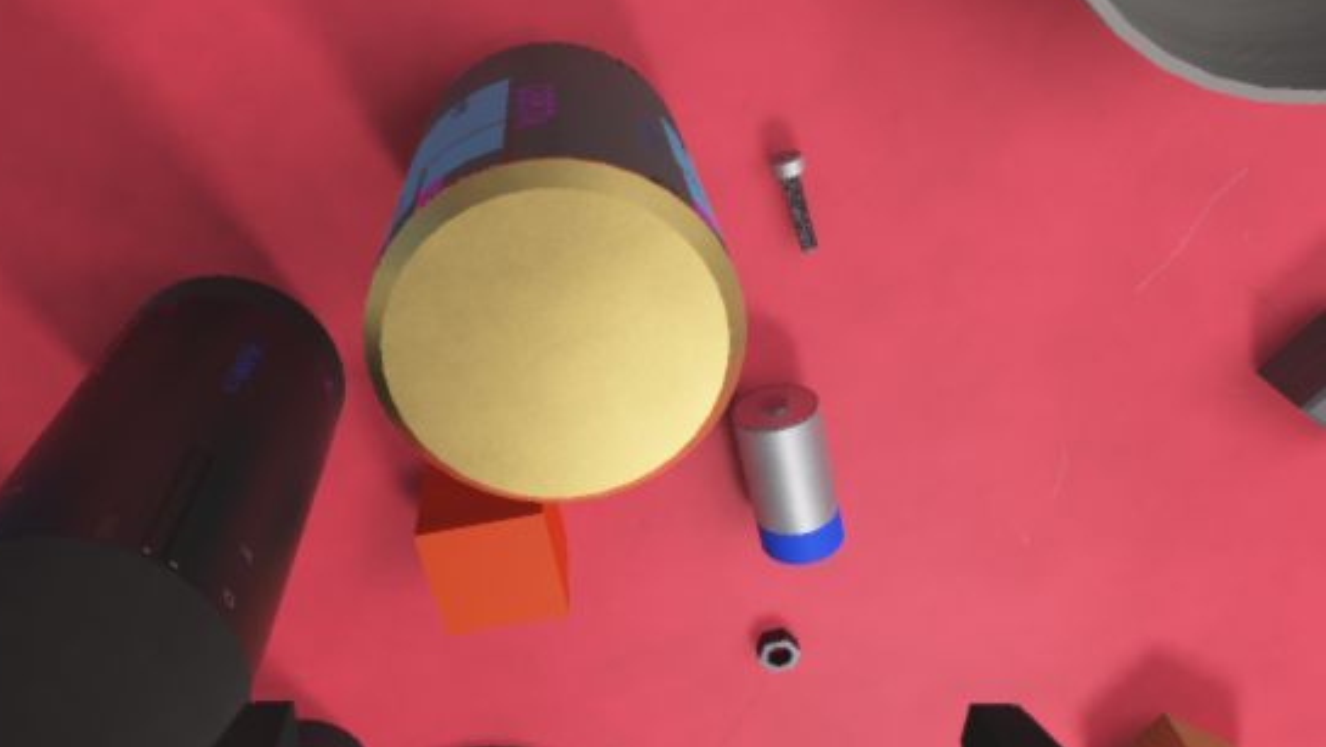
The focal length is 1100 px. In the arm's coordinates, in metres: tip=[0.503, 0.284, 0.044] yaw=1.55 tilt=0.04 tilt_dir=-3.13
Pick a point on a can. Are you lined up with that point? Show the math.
Can: pixel (553, 283)
Where the gripper would land: (590, 296)
Gap right in the picture: about -0.007 m
Gap up in the picture: about 0.003 m
Picture right, in the arm's axes = (cos(yaw), sin(yaw)) = (cos(1.55), sin(1.55)) = (0.021, 1.000)
Picture up, in the arm's axes = (-sin(yaw), cos(yaw)) = (-1.000, 0.021)
Move = gap right * picture right + gap up * picture up = -0.007 * (0.021, 1.000) + 0.003 * (-1.000, 0.021) = (-0.003, -0.007) m
New position = tip + move = (0.503, 0.284) + (-0.003, -0.007) = (0.500, 0.277) m
Distance to move = sqrt((-0.003)^2 + (-0.007)^2) = 0.008 m
Lined up (within 0.02 m)? 0.008 < 0.02, so yes
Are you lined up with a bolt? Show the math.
Bolt: pixel (796, 195)
Where the gripper would land: (590, 296)
Gap right in the picture: about 0.061 m
Gap up in the picture: about -0.016 m (as if seen from straight overhead; perspective puts the point's pixel above the landing spot)
Picture right, in the arm's axes = (cos(yaw), sin(yaw)) = (cos(1.55), sin(1.55)) = (0.021, 1.000)
Picture up, in the arm's axes = (-sin(yaw), cos(yaw)) = (-1.000, 0.021)
Move = gap right * picture right + gap up * picture up = 0.061 * (0.021, 1.000) + (-0.016) * (-1.000, 0.021) = (0.017, 0.061) m
New position = tip + move = (0.503, 0.284) + (0.017, 0.061) = (0.520, 0.345) m
Distance to move = sqrt(0.017^2 + 0.061^2) = 0.063 m
Lined up (within 0.02 m)? 0.063 >= 0.02, so no
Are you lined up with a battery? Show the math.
Battery: pixel (789, 473)
Where the gripper would land: (590, 296)
Gap right in the picture: about 0.064 m
Gap up in the picture: about -0.095 m
Picture right, in the arm's axes = (cos(yaw), sin(yaw)) = (cos(1.55), sin(1.55)) = (0.021, 1.000)
Picture up, in the arm's axes = (-sin(yaw), cos(yaw)) = (-1.000, 0.021)
Move = gap right * picture right + gap up * picture up = 0.064 * (0.021, 1.000) + (-0.095) * (-1.000, 0.021) = (0.096, 0.062) m
New position = tip + move = (0.503, 0.284) + (0.096, 0.062) = (0.599, 0.346) m
Distance to move = sqrt(0.096^2 + 0.062^2) = 0.114 m
Lined up (within 0.02 m)? 0.114 >= 0.02, so no
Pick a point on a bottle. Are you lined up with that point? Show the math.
Bottle: pixel (120, 555)
Where the gripper would land: (590, 296)
Gap right in the picture: about -0.089 m
Gap up in the picture: about -0.047 m
Picture right, in the arm's axes = (cos(yaw), sin(yaw)) = (cos(1.55), sin(1.55)) = (0.021, 1.000)
Picture up, in the arm's axes = (-sin(yaw), cos(yaw)) = (-1.000, 0.021)
Move = gap right * picture right + gap up * picture up = -0.089 * (0.021, 1.000) + (-0.047) * (-1.000, 0.021) = (0.045, -0.090) m
New position = tip + move = (0.503, 0.284) + (0.045, -0.090) = (0.548, 0.194) m
Distance to move = sqrt(0.045^2 + (-0.090)^2) = 0.101 m
Lined up (within 0.02 m)? 0.101 >= 0.02, so no
